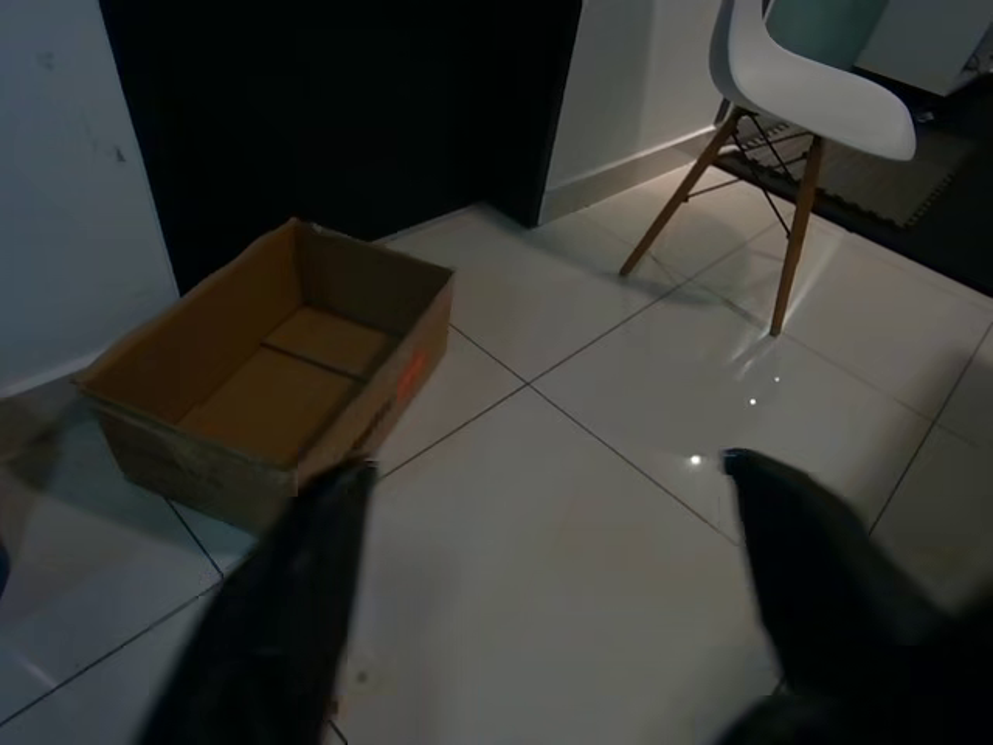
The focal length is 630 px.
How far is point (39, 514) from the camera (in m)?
0.823
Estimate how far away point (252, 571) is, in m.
0.075
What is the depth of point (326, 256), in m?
1.070
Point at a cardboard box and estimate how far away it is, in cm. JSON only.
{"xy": [290, 360], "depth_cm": 105.6}
